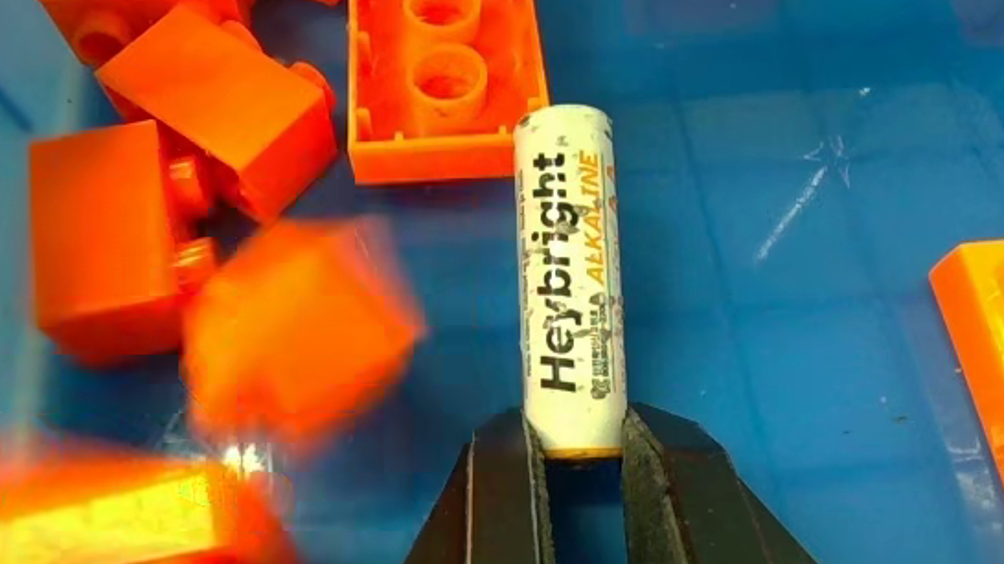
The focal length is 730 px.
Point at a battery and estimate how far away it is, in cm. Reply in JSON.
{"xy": [565, 164], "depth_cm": 10.2}
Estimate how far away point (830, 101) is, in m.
0.13
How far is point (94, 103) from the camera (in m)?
0.13
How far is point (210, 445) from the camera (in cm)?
10.5
